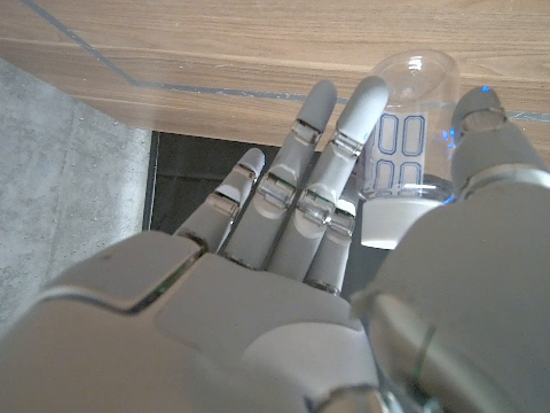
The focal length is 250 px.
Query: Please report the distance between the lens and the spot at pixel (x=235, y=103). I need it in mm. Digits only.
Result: 469
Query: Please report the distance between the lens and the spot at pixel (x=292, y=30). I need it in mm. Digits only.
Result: 271
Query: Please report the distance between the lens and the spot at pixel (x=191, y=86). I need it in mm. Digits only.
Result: 441
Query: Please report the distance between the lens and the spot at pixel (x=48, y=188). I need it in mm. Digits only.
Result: 581
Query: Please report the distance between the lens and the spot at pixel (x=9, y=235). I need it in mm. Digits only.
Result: 525
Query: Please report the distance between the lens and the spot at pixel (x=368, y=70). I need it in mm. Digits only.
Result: 306
